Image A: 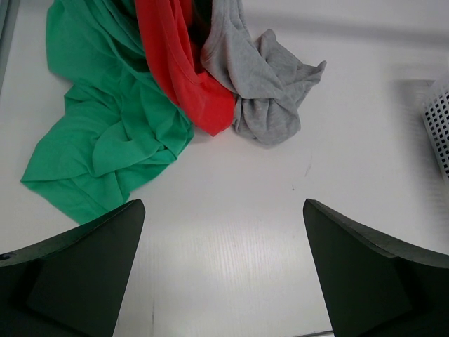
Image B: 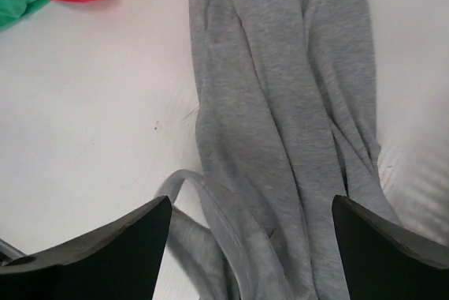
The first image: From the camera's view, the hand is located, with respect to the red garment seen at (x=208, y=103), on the right.
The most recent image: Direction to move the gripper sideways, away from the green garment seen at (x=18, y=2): right.
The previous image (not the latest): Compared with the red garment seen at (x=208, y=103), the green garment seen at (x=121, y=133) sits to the left in the photo.
